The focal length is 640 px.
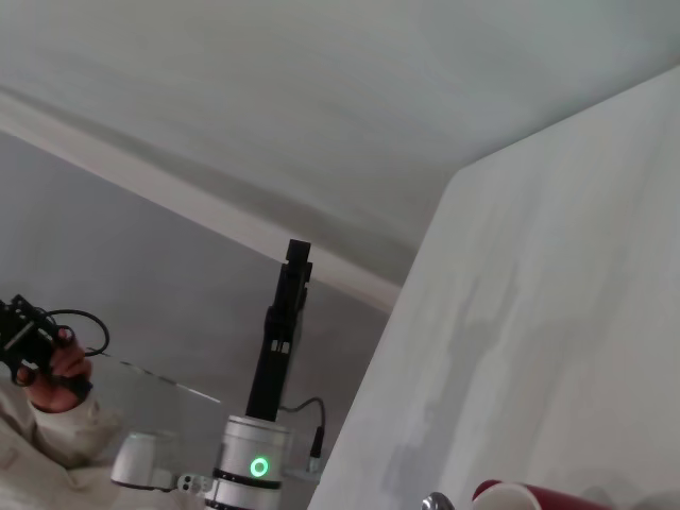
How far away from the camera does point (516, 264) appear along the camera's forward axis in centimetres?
58.9

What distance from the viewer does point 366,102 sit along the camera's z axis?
808 mm

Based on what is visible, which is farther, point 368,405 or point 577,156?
point 368,405

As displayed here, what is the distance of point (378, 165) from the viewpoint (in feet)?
3.223

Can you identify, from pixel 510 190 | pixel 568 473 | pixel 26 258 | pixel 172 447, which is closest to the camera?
pixel 568 473

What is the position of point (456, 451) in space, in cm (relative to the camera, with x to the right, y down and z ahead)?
(9.1, 16.2, 53.9)

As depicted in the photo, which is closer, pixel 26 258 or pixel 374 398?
pixel 374 398

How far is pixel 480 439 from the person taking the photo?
1.681 feet

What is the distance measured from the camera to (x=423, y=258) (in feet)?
2.700

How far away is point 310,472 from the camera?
517 millimetres

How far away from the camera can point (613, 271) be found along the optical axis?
455 millimetres

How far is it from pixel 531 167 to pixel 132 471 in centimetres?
46.2

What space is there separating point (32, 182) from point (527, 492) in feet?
4.963

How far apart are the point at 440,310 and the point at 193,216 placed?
41.51 inches

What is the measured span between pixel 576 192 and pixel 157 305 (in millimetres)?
1238

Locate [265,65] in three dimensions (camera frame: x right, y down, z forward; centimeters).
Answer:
(-10.6, -24.6, 83.0)

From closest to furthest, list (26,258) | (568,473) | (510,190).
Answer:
1. (568,473)
2. (510,190)
3. (26,258)

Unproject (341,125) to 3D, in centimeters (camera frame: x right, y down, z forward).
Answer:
(-0.8, -18.4, 90.4)

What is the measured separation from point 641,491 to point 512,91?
1.370 feet

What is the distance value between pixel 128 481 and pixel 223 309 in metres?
1.130

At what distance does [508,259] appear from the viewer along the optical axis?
1.994ft

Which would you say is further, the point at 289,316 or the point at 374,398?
the point at 374,398

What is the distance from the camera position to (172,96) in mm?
1088
